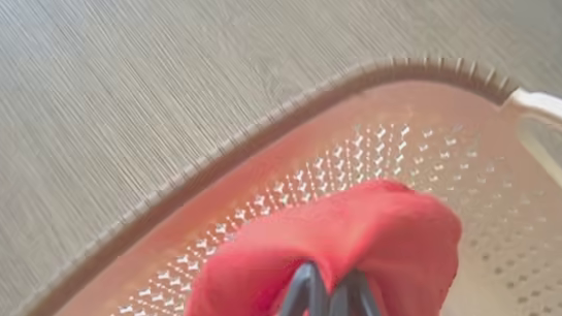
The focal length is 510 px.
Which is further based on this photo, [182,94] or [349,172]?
[182,94]

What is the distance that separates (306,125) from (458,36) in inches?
9.49

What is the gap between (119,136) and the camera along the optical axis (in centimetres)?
43.6

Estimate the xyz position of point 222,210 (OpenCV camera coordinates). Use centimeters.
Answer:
(-2.9, 2.6, 25.4)

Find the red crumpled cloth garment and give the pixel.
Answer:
(368, 243)

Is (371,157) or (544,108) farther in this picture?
(371,157)

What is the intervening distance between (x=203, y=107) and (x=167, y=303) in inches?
8.10

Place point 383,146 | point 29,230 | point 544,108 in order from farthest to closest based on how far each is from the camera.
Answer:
point 29,230 > point 383,146 > point 544,108

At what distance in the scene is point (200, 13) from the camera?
1.544 ft

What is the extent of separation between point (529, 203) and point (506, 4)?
25.1 centimetres

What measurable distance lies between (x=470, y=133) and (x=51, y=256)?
12.80 inches

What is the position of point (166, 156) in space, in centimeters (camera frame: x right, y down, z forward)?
(-9.1, 0.0, 42.4)

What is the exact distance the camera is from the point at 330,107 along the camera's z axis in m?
0.255

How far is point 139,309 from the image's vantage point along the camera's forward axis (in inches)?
10.17

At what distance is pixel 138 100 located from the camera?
44.6 centimetres

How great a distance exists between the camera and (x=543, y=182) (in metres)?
0.238

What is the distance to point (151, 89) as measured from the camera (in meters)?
0.449

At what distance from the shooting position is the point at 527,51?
42.0 cm
